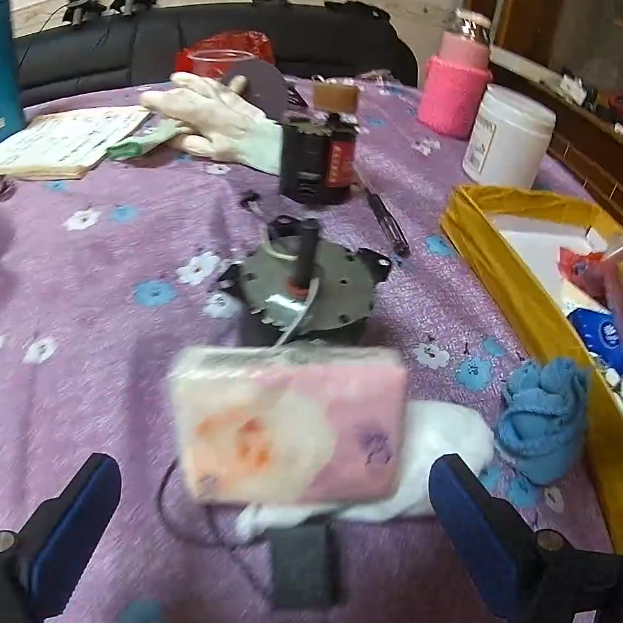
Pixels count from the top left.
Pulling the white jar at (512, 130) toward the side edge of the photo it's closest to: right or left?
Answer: right
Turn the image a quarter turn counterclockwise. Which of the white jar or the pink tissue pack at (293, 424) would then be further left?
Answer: the white jar
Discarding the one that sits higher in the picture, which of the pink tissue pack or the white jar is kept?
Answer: the pink tissue pack
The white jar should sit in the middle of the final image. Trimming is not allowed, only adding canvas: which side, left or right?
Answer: right
